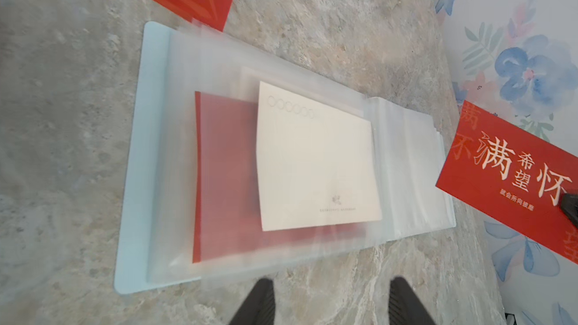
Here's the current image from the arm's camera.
Where is the white-backed card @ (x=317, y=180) left-right relative to the gripper fingers, and how far? No need to be exact. Don't use digits.
left twelve millimetres
Depth estimate for the white-backed card, please. No need to be exact. Don't use digits.
two hundred twenty-three millimetres
